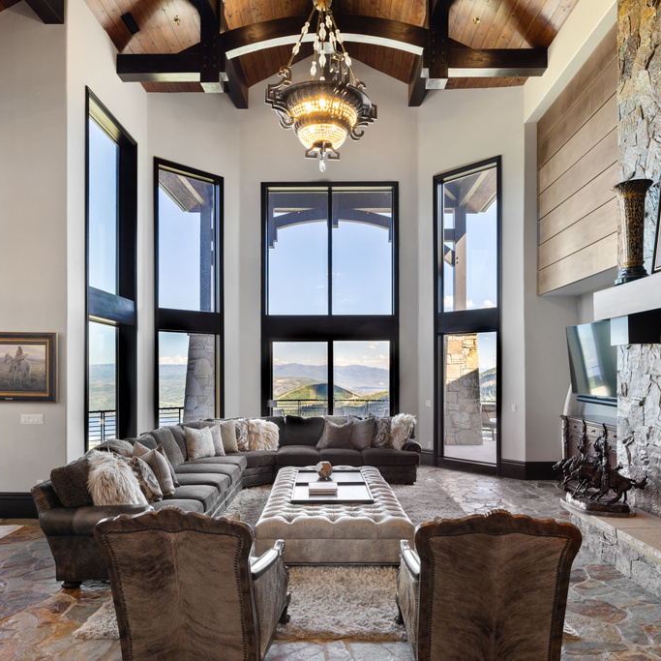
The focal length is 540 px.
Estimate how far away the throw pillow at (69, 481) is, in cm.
385.0
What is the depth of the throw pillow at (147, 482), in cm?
439.5
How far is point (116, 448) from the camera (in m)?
4.697
